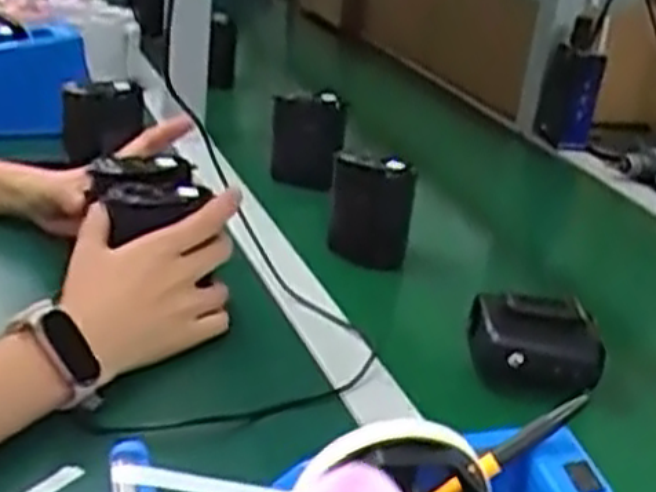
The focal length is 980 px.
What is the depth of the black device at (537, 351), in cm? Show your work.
Edge pixels: (468, 344), (604, 344)
Actual size ~ 9.1 cm
Size in the image = 604 - 468 = 136 px
Depth = focal length * actual size / size in the image = 980 * 9.1 / 136 = 65.6 cm
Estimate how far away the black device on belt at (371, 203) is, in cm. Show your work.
Edge pixels: (386, 157), (374, 269)
Actual size ~ 9.4 cm
Size in the image = sqrt((386 - 374)**2 + (269 - 157)**2) = 113 px
Depth = focal length * actual size / size in the image = 980 * 9.4 / 113 = 81.5 cm
